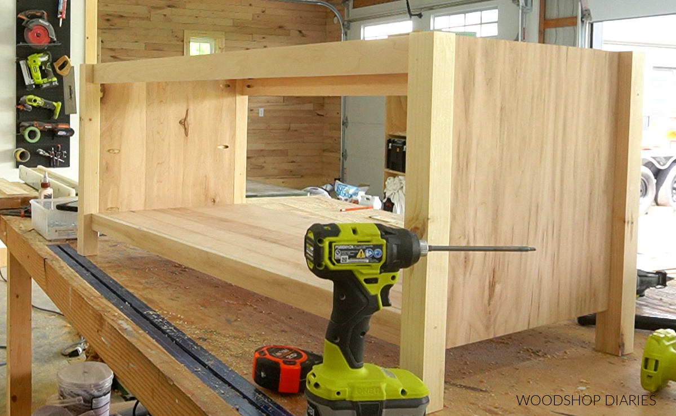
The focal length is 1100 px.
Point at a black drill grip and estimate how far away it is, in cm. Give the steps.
Location: (351, 317)
Opposite edges: (351, 271), (351, 367)
Size in pixels = 367 - 271 = 96 px
Actual size ≈ 10.8 cm
Distance from the camera = focal length × actual size / size in pixels = 1100 × 10.8 / 96 = 123.8 cm
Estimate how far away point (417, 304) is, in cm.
130.0
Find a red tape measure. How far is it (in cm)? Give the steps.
Location: (283, 367)
Opposite edges: (253, 368), (321, 362)
Size in pixels = √((321 - 253)² + (368 - 362)²) = 68 px
Actual size ≈ 8.5 cm
Distance from the camera = focal length × actual size / size in pixels = 1100 × 8.5 / 68 = 137.5 cm
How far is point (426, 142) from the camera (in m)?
1.279
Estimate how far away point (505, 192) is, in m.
1.393
